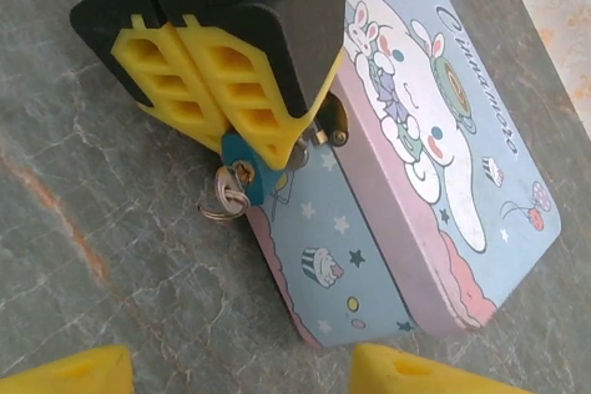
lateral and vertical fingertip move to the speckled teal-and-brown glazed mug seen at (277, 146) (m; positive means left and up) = No speckled teal-and-brown glazed mug in this image.
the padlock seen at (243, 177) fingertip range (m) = 0.07
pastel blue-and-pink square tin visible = Yes.
